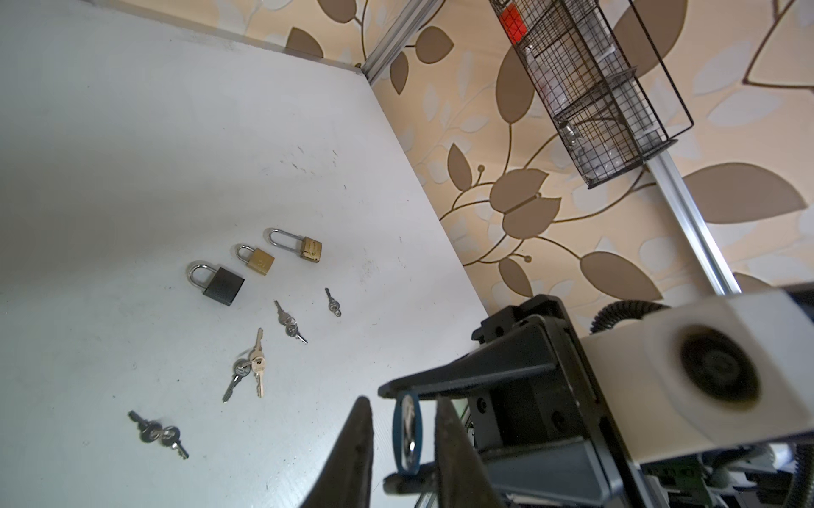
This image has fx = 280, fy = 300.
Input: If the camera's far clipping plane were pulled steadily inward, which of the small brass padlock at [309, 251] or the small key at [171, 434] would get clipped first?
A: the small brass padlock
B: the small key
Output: A
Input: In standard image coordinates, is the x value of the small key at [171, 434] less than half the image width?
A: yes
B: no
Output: A
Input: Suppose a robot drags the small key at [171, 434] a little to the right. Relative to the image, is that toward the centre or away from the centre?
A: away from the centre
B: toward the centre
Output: B
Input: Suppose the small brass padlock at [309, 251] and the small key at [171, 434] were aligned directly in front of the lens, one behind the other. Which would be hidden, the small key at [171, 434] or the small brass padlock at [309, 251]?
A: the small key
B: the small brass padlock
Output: B
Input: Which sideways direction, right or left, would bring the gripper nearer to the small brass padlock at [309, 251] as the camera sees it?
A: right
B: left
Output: B
